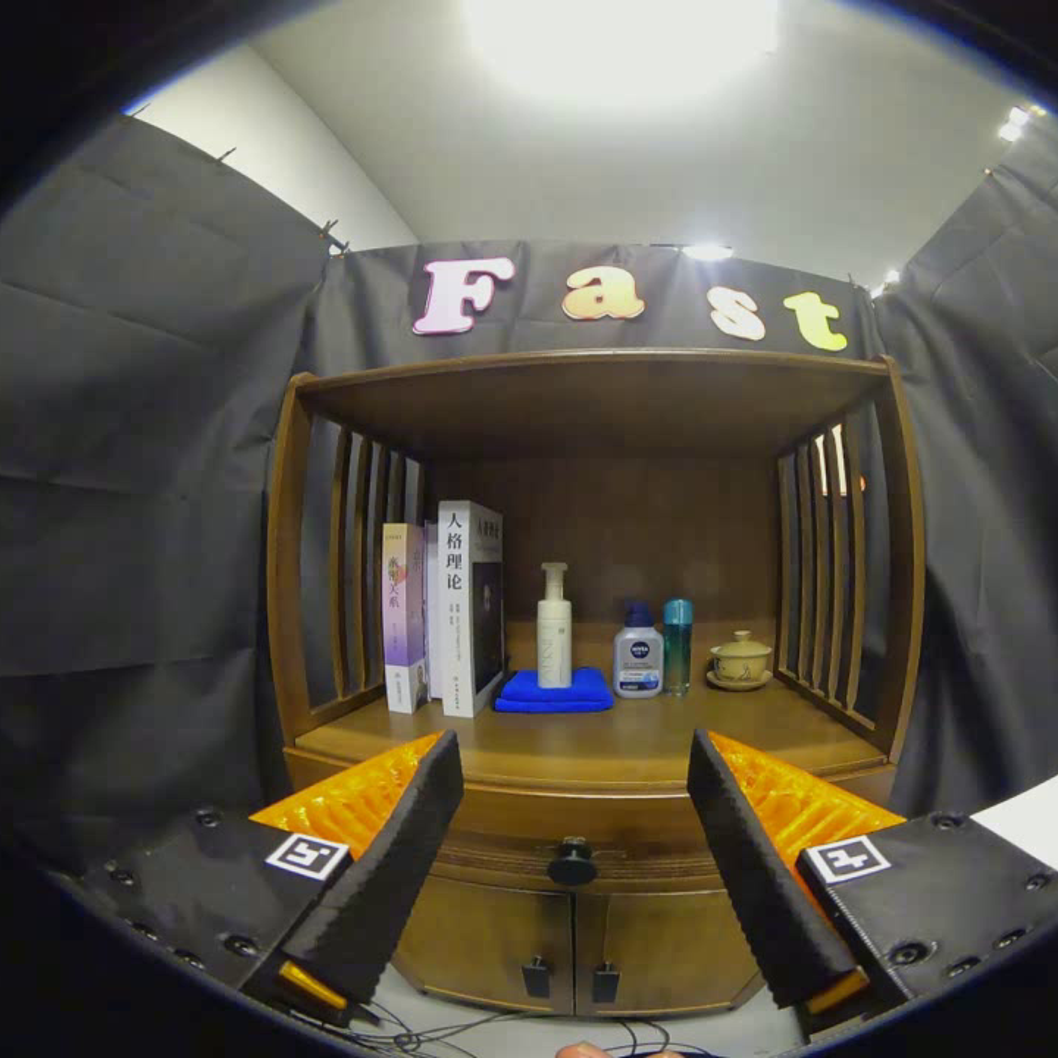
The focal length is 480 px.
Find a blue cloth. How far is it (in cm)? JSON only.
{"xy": [587, 695], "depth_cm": 52.1}
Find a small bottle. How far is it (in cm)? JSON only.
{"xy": [639, 644], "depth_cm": 56.6}
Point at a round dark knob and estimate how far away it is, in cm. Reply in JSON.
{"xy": [573, 869], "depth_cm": 27.8}
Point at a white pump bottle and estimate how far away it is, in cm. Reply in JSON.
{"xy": [554, 607], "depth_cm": 57.9}
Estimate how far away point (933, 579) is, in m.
0.946
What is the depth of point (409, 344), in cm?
111.2
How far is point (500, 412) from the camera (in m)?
0.485
